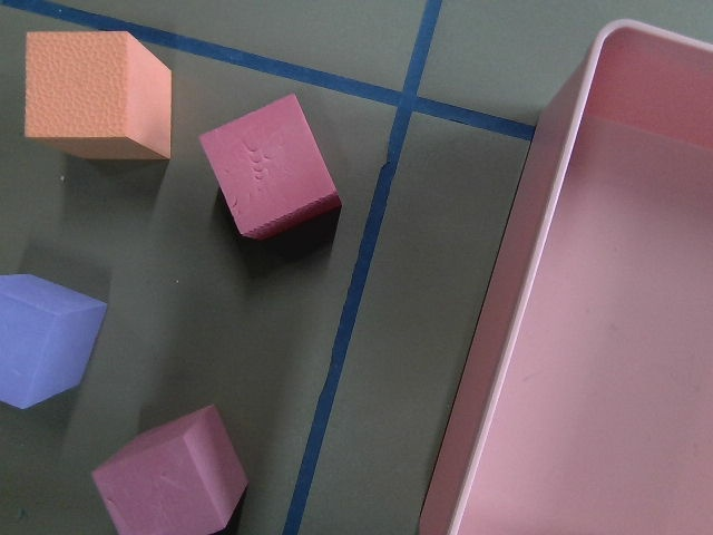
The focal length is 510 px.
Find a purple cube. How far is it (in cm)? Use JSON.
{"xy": [50, 323], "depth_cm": 29.5}
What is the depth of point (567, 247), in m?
0.342
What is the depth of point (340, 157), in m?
0.347
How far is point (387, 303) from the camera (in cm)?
34.8
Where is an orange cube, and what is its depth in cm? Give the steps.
Position in the image: (97, 91)
Opposite edges: (98, 31), (98, 158)
Apparent span = 158 − 31 = 127 px
Physical span ≈ 7.9 cm
Depth = focal length × physical span ÷ apparent span = 510 × 7.9 ÷ 127 = 31.7 cm
